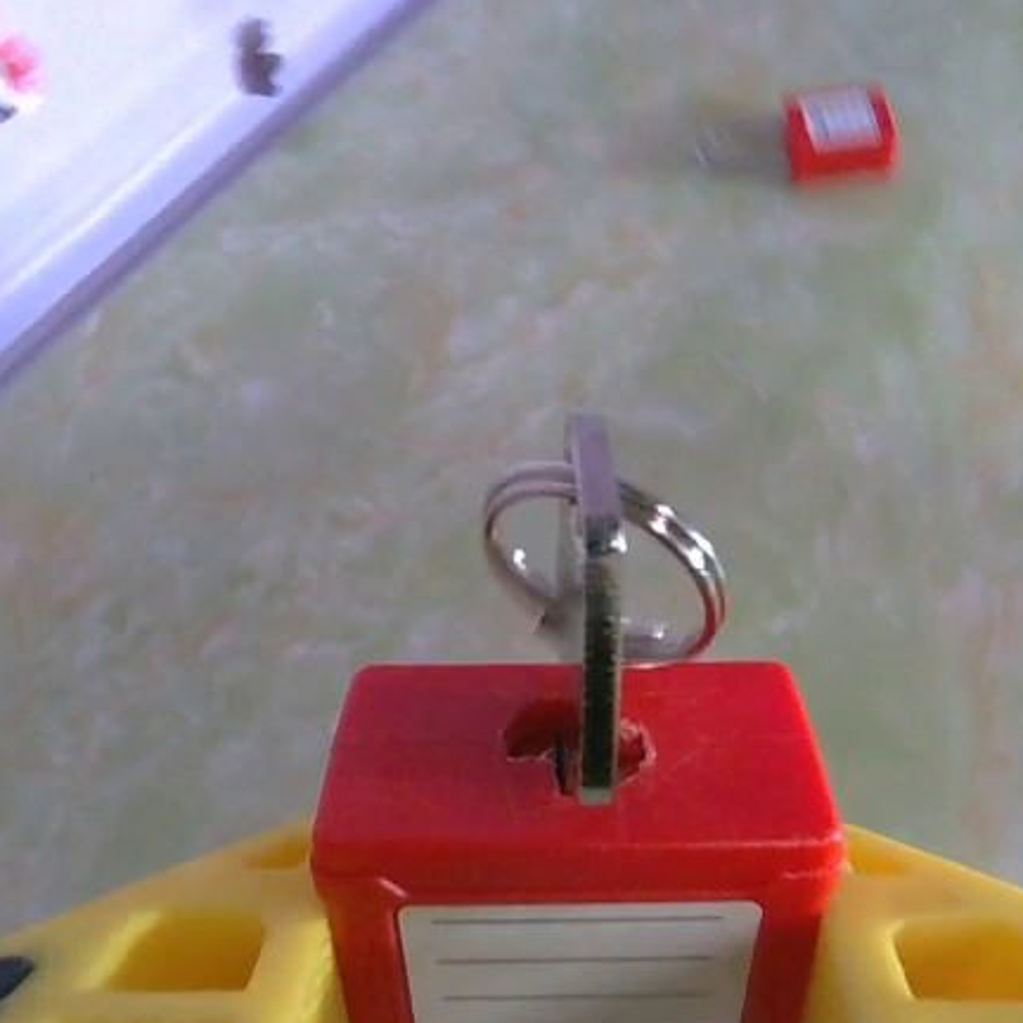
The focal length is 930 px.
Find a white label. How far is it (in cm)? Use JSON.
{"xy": [533, 995], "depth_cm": 7.2}
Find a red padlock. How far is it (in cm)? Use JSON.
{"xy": [533, 936], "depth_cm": 6.9}
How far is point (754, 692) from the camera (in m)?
0.078
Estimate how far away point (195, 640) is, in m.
0.347
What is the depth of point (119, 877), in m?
0.303
